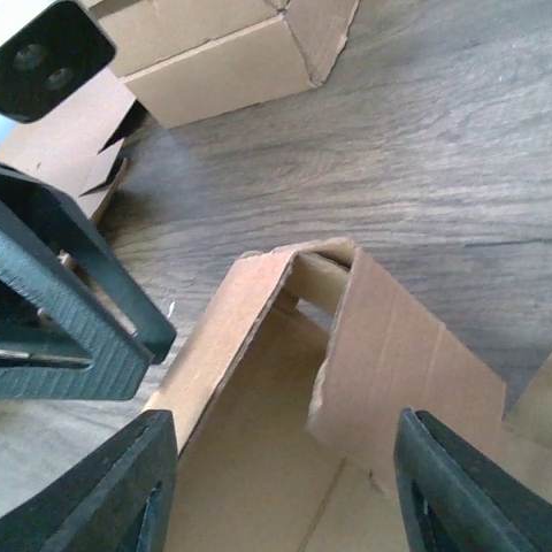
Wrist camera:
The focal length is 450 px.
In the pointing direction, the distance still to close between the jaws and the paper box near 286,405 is 6 centimeters.
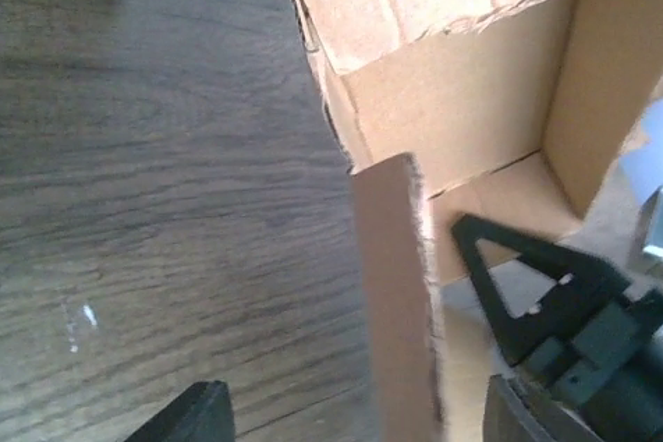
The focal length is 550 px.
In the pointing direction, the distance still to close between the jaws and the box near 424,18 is 6 centimeters.
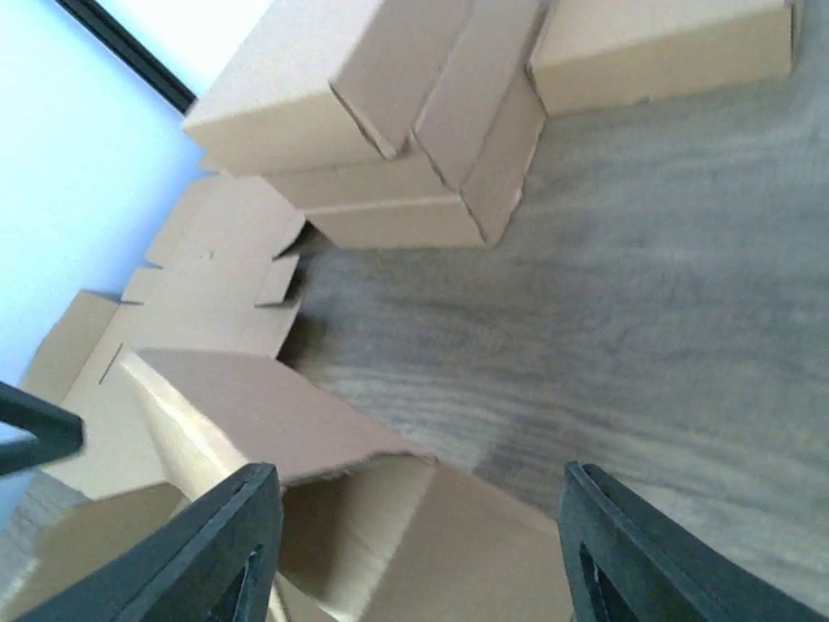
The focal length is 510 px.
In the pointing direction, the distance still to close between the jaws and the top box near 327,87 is 25 centimeters.
